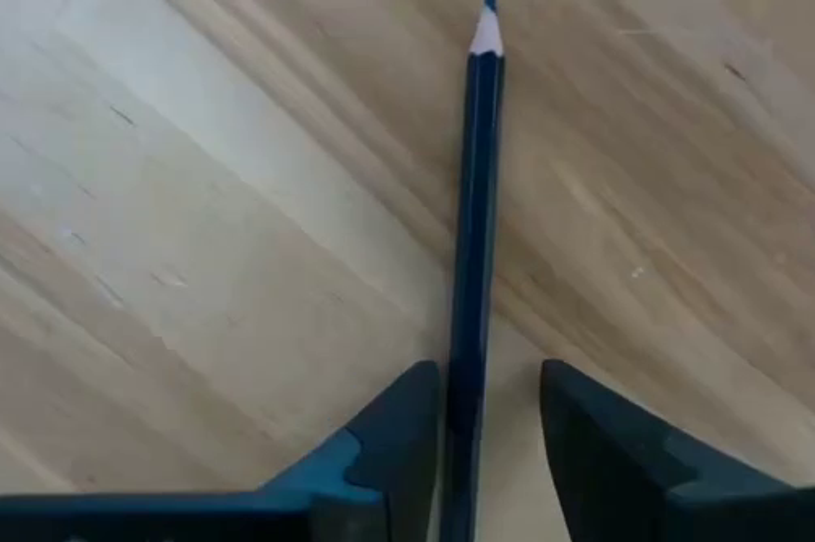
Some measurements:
pre-approach end effector alignment for the dark blue pencil seen at (472, 193) - Left by 0.005 metres, up by 0.037 metres.
forward reach from fingertips to the dark blue pencil seen at (472, 193) - 0.010 metres.
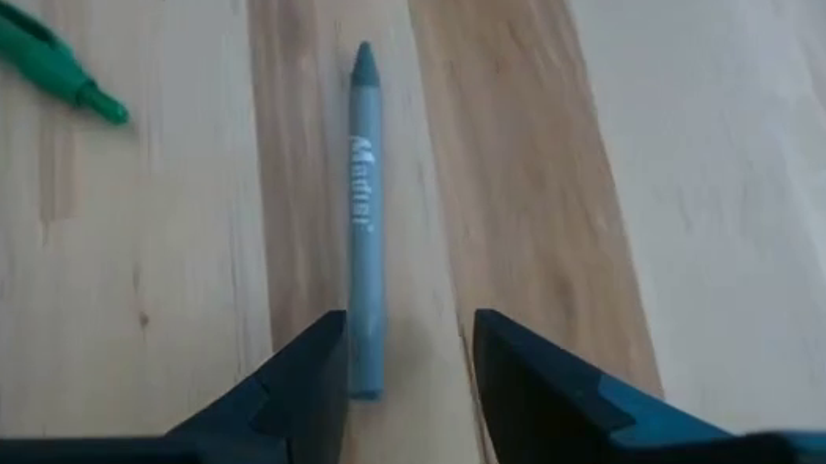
pre-approach end effector alignment for the green pen seen at (5, 36) - Left by 0.104 metres, up by 0.060 metres.
forward reach from fingertips to the green pen seen at (5, 36) - 0.044 metres.
